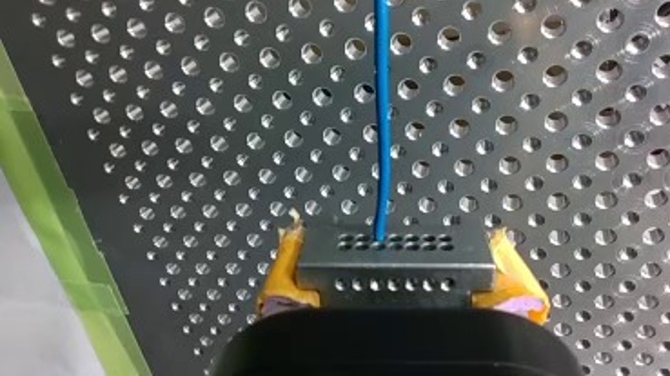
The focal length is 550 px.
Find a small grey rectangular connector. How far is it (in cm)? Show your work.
Pixel: (423, 269)
Endpoints: (298, 266), (494, 266)
Size in pixels = 494 − 298 = 196 px
Real size ≈ 4.3 cm
Distance from the camera = focal length × real size ÷ size in pixels = 550 × 4.3 ÷ 196 = 12.1 cm
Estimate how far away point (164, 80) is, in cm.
26.0
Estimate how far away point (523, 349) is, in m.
0.08
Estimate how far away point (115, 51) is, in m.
0.26
